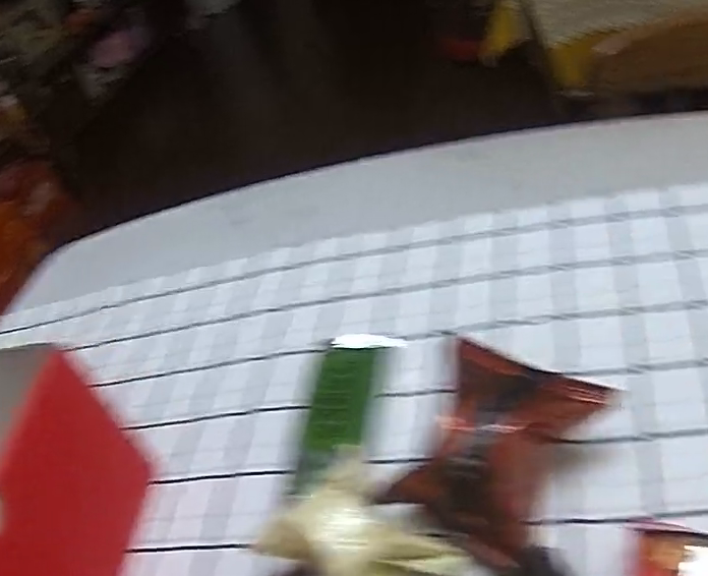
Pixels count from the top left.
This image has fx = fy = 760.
### Does the spot at (x=425, y=526) fall at a range of less than 0.51 m from the camera?
1. No 2. Yes
2. Yes

### camera to the spot at (x=167, y=138) distance pls
1. 0.76 m 2. 1.53 m 3. 3.05 m
3. 3.05 m

### Could you check which is nearer to the camera, the spot at (x=572, y=280) or the spot at (x=494, y=150)?
1. the spot at (x=494, y=150) 2. the spot at (x=572, y=280)
2. the spot at (x=572, y=280)

